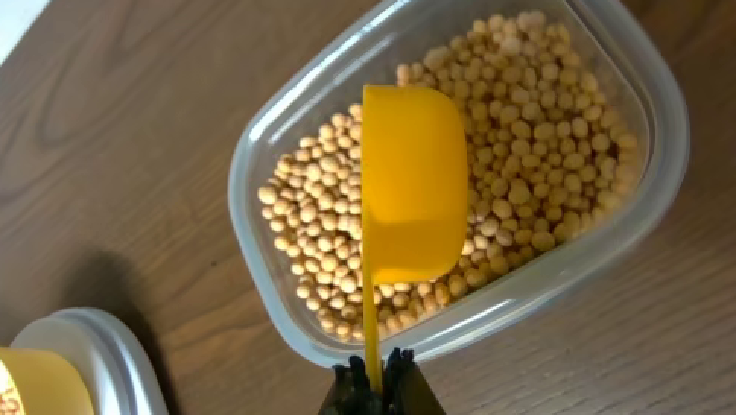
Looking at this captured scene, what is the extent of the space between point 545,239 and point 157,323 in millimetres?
264

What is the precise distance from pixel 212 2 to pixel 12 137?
0.246 metres

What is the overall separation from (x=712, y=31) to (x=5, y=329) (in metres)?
0.529

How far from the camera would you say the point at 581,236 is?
5.95 inches

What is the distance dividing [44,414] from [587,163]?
0.293 meters

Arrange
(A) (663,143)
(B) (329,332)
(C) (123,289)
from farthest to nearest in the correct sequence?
1. (C) (123,289)
2. (B) (329,332)
3. (A) (663,143)

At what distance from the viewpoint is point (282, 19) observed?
306mm

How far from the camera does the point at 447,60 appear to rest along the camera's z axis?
0.654 ft

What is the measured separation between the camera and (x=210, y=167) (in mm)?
320

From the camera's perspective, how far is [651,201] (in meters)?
0.143

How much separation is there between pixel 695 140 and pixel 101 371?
1.096ft

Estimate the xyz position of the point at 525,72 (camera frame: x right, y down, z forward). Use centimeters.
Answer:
(5.9, -5.1, 18.9)

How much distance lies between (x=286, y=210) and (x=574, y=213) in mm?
115

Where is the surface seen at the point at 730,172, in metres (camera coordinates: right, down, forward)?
(0.141, -0.014, 0.192)

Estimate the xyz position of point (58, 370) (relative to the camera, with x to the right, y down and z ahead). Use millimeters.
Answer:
(-182, 96, 283)

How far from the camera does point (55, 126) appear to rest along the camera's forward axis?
40.6 centimetres

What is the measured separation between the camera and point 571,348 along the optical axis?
0.689 ft

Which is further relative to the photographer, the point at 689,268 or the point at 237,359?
the point at 237,359

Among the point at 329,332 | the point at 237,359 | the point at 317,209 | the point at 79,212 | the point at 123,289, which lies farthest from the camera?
the point at 79,212

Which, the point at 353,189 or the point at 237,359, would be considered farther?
the point at 237,359

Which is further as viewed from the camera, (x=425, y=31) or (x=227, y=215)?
(x=227, y=215)

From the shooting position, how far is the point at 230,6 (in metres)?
0.328

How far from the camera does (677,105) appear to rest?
0.140m
